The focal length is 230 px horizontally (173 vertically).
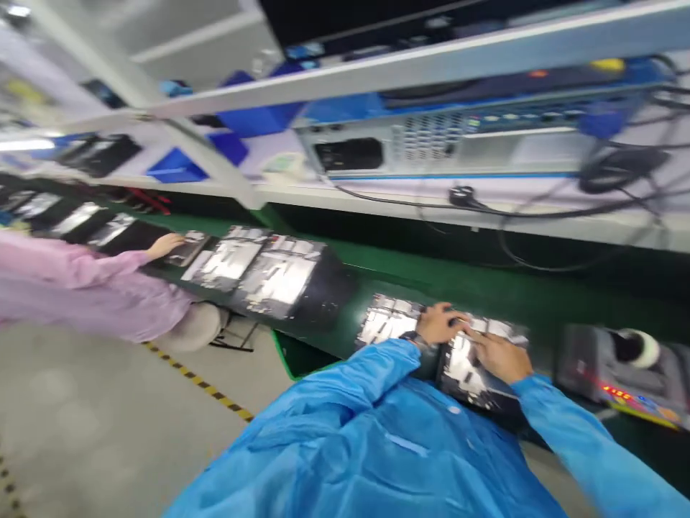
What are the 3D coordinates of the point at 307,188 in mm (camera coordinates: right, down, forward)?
(-79, -192, 462)

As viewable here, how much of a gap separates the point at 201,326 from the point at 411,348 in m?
1.175

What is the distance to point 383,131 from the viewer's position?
0.363 meters

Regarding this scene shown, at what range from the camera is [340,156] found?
0.444m

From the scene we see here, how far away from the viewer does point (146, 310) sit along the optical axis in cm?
94.3

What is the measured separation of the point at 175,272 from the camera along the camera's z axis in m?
1.055

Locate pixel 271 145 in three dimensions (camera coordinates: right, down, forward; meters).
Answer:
(-0.214, -0.433, 0.642)

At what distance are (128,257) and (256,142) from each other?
70.6 centimetres

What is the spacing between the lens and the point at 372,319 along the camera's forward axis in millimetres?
707

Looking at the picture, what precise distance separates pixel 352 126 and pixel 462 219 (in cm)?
26.5

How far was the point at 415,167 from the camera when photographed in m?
0.409

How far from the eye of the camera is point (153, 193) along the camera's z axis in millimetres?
904

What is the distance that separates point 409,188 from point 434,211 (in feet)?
0.219

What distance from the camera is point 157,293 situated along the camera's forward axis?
0.966 meters

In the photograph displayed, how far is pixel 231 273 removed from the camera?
0.527 m

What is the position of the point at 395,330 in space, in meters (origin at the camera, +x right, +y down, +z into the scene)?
(0.144, 0.281, 0.674)

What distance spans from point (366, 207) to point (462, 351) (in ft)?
1.627
